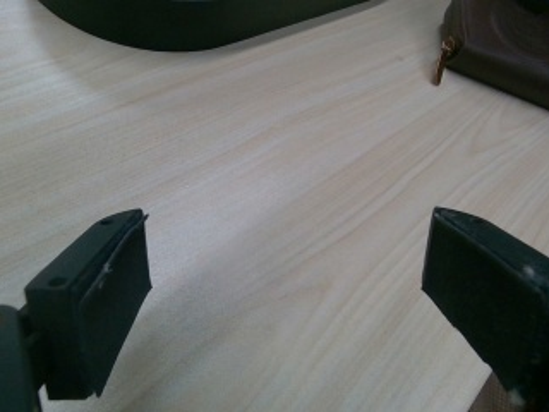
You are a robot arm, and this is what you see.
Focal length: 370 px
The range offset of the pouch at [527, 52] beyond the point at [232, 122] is 79mm.
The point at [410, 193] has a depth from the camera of 200mm.
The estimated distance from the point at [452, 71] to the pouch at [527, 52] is 48mm.
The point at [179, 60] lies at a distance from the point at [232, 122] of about 48mm.
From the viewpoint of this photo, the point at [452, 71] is 274mm away.
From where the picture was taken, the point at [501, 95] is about 277mm away.
